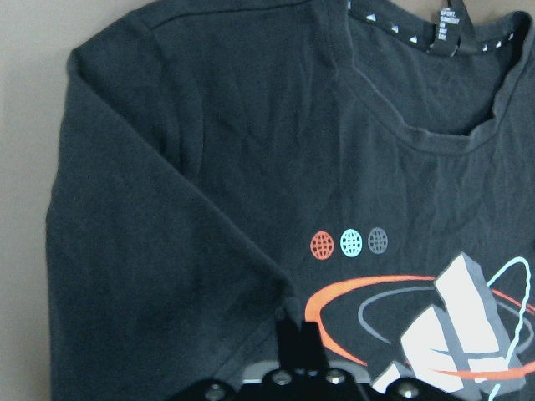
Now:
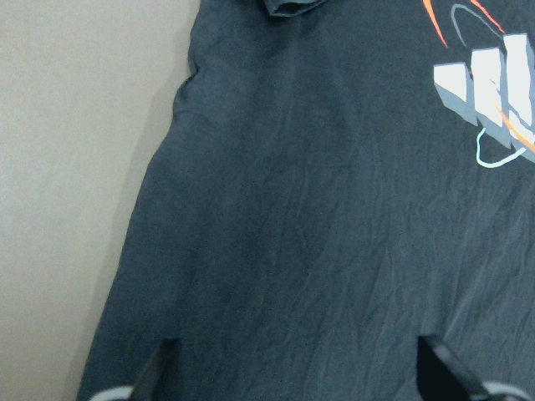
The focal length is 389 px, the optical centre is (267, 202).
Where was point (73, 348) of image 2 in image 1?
out of view
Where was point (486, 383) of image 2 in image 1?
out of view
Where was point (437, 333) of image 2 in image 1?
out of view
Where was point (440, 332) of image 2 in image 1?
out of view
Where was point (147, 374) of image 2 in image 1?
on the gripper
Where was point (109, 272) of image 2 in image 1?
out of view
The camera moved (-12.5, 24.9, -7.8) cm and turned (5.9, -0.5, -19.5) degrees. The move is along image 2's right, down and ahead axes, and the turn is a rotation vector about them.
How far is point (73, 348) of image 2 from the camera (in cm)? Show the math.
Match in image 1: out of view, so can't triangulate
Depth ≈ 22.7 cm
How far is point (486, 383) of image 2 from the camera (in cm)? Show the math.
Match in image 1: out of view, so can't triangulate
Depth ≈ 32.7 cm
